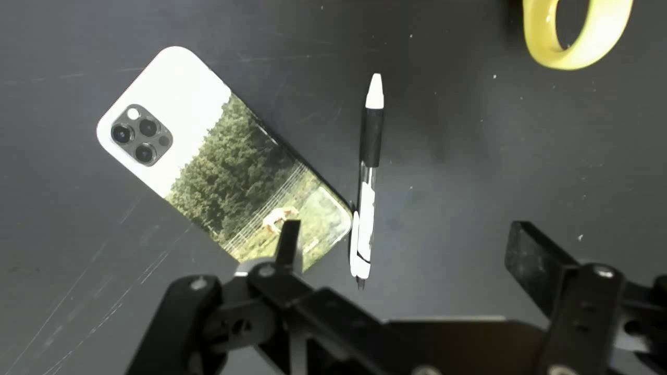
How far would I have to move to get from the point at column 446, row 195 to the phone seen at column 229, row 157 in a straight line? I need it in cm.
about 13.9 centimetres

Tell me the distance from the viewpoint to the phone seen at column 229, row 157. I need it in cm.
about 22.4 centimetres

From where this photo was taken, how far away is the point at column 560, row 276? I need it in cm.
about 12.4 centimetres

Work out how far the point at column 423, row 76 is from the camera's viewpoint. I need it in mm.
about 225 millimetres

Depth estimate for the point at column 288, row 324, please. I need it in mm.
about 97 millimetres

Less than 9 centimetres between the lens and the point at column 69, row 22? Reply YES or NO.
NO

